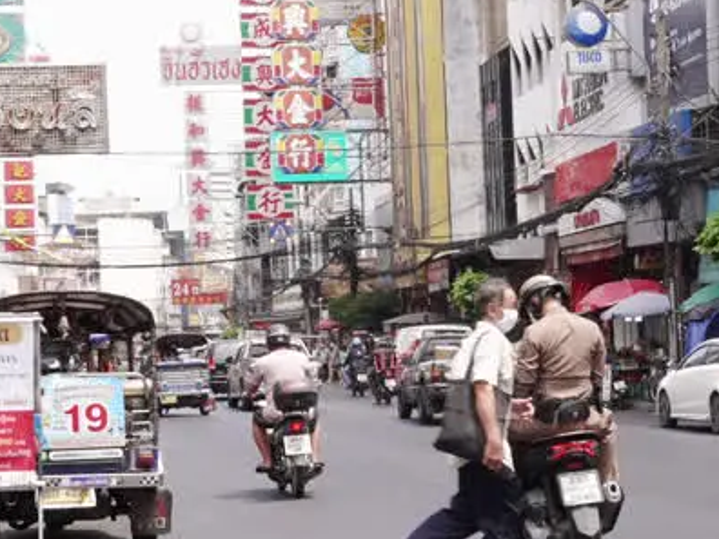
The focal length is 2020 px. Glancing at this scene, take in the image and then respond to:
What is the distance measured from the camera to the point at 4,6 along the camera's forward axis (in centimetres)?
6736

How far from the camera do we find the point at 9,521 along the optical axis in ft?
51.2

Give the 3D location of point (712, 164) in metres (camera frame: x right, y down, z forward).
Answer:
(6.61, -1.97, 37.93)

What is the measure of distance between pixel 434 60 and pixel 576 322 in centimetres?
6882

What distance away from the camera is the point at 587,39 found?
48.9 meters

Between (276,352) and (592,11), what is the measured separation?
30.7 metres

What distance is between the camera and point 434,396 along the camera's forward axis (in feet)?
115

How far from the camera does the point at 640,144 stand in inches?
1874

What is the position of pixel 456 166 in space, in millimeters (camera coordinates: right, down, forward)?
(3827, -4060, 79797)

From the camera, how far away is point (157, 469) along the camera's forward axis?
15123mm

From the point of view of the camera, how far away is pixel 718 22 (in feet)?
138

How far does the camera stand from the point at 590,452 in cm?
1192

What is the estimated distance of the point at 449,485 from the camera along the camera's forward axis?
2024cm

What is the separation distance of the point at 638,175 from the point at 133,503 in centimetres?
2914

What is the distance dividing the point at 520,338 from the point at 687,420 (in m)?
19.5

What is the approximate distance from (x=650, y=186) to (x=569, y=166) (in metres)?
11.4

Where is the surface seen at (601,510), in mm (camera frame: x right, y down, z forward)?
(1473, 1467, 12243)
